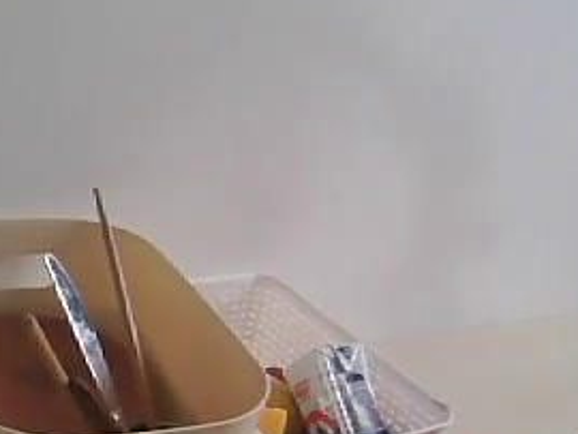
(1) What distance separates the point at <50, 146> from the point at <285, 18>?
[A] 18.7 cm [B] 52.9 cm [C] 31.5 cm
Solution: A
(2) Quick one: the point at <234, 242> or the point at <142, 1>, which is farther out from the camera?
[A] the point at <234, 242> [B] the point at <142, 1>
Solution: A
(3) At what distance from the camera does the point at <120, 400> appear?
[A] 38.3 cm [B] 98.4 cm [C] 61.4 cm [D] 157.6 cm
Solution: C
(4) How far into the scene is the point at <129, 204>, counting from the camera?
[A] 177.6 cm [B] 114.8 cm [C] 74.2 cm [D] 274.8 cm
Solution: C
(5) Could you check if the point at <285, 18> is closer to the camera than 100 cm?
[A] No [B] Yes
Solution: B
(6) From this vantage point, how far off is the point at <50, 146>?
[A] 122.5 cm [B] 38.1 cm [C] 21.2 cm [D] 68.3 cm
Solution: D
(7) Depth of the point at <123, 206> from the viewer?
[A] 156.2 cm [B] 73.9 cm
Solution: B
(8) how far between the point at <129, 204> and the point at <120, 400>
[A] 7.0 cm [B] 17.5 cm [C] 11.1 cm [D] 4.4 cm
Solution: B
